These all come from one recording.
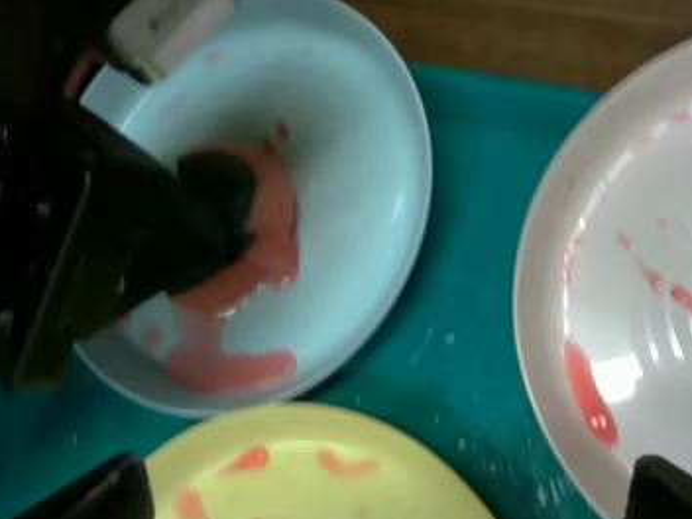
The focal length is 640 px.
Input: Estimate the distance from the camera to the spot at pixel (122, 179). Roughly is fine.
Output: Looks like 17 cm.
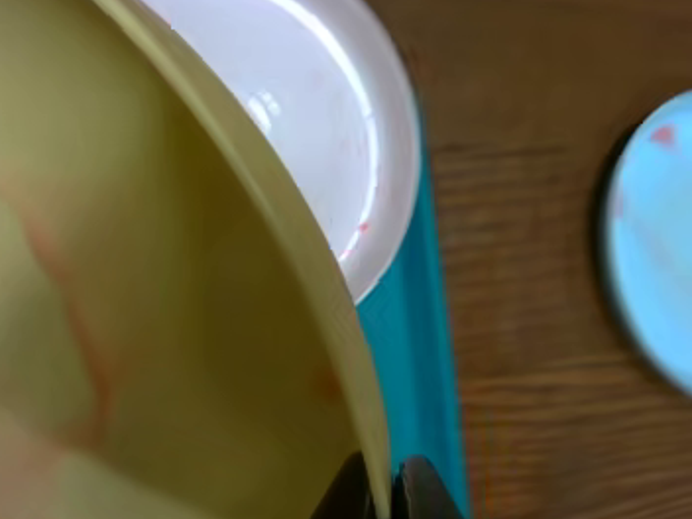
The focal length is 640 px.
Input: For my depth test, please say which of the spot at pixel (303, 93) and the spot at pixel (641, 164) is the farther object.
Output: That's the spot at pixel (641, 164).
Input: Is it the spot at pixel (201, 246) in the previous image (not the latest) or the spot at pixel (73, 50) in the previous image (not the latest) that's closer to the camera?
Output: Looks like the spot at pixel (73, 50) in the previous image (not the latest).
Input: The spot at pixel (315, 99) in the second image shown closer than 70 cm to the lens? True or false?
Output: true
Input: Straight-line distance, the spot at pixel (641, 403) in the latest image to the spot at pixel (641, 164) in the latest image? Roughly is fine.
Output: Close to 14 cm.
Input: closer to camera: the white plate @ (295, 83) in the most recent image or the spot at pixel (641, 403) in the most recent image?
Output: Closer: the white plate @ (295, 83) in the most recent image
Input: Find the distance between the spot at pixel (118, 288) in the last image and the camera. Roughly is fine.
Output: The spot at pixel (118, 288) in the last image sits about 11 cm away.
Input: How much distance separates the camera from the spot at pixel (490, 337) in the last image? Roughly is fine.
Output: It's about 32 cm away.
